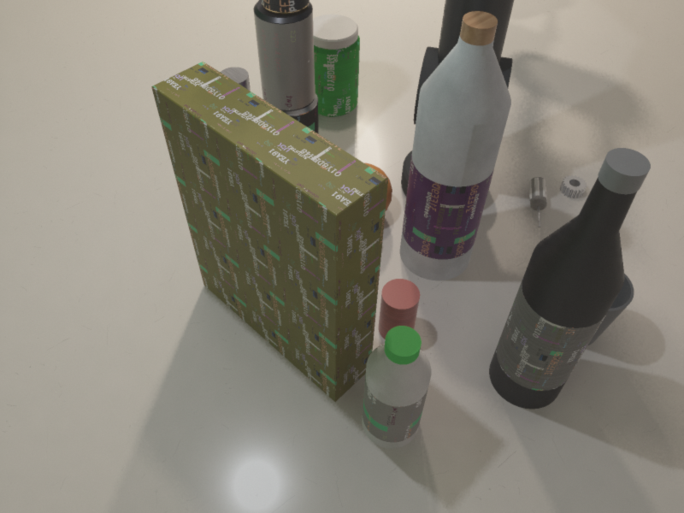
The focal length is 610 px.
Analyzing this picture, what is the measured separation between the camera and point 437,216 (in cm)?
65.6

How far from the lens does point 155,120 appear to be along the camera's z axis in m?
0.933

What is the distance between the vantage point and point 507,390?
622mm

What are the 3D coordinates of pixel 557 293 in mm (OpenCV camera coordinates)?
(174, 30, 493)

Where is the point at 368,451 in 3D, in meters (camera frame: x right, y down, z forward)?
(0.026, 0.191, 0.598)

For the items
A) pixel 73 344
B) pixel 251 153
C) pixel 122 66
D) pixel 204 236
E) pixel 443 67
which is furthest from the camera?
pixel 122 66

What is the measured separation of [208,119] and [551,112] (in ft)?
2.139

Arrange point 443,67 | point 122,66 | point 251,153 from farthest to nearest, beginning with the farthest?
point 122,66, point 443,67, point 251,153

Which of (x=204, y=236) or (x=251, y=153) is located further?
(x=204, y=236)

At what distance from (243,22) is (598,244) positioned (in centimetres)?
87.1

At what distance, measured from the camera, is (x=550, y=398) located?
2.023 ft

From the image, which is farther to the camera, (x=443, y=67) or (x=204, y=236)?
(x=204, y=236)

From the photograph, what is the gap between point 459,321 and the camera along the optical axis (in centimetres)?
69.9

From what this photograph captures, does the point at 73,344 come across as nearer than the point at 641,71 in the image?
Yes

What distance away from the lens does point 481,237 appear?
78.4cm

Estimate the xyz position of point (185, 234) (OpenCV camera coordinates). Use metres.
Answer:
(-0.201, -0.028, 0.781)

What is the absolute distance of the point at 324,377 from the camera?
2.010 ft

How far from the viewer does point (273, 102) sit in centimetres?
74.1

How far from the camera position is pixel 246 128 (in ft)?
1.579

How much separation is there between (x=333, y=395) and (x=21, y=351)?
0.346m

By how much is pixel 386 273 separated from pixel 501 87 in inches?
10.63

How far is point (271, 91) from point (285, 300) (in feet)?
0.947

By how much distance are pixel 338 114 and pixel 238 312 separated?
1.270 ft
